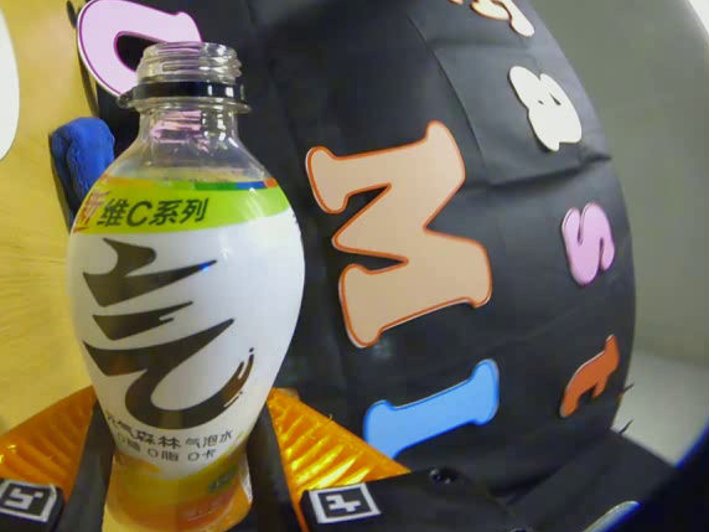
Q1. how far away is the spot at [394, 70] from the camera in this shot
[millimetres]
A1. 792 millimetres

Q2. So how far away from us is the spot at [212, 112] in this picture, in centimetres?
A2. 8.4 centimetres

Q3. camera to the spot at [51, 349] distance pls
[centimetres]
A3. 27.0 centimetres

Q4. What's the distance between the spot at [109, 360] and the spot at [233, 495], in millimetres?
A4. 86 millimetres

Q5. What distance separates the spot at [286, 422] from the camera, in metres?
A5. 0.118 metres

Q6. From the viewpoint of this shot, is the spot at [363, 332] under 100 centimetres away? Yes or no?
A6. yes

